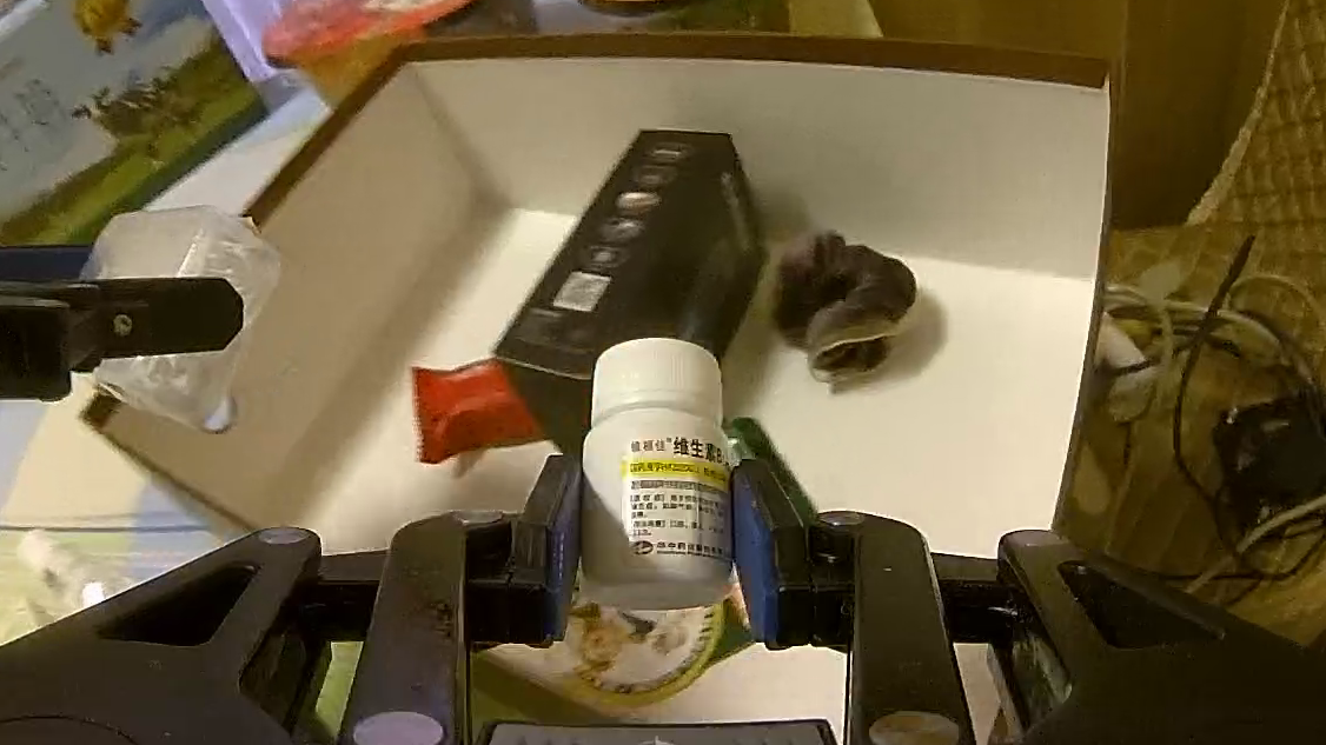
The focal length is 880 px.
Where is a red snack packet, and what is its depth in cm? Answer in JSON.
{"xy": [469, 410], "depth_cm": 36.7}
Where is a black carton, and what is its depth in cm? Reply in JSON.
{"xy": [644, 257], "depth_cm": 31.7}
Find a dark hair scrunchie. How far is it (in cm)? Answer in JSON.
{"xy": [839, 304], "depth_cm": 32.9}
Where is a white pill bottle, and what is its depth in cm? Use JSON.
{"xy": [657, 466], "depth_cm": 12.7}
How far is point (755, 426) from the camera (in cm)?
34.3
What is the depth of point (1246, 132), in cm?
67.1
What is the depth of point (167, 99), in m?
0.612
